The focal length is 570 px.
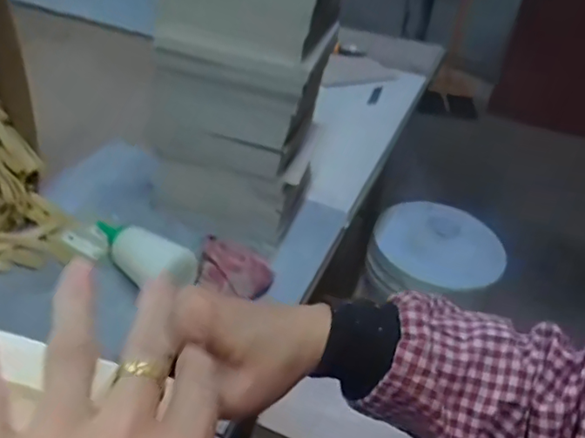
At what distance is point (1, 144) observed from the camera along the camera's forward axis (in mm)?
689

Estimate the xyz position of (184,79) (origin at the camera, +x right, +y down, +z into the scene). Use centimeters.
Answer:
(-11.9, -15.5, 63.6)

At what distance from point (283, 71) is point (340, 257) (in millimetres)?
1314

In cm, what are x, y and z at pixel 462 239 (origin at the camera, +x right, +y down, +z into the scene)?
(40.5, 5.0, 136.6)

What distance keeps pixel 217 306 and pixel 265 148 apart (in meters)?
0.37

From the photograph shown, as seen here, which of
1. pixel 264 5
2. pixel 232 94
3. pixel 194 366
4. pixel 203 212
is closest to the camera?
pixel 194 366

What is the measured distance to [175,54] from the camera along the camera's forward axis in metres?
0.62

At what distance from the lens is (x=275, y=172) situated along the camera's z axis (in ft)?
2.23

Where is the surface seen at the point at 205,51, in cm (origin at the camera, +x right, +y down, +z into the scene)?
(-9.4, -17.9, 61.3)

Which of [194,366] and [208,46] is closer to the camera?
[194,366]

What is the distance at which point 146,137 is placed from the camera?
27.62 inches

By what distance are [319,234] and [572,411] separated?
524 mm

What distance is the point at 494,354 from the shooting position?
367mm

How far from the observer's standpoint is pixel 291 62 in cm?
59.9

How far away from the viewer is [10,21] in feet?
2.05

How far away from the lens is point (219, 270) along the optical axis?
2.137 feet

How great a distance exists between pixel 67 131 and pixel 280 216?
19.55 inches

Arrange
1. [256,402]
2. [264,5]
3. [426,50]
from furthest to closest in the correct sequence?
1. [426,50]
2. [264,5]
3. [256,402]

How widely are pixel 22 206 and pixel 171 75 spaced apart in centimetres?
24.7

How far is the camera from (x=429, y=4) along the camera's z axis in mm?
1928

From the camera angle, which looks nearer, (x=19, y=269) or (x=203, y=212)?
(x=19, y=269)

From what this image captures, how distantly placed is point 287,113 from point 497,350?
1.187 feet

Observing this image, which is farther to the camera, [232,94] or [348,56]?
[348,56]
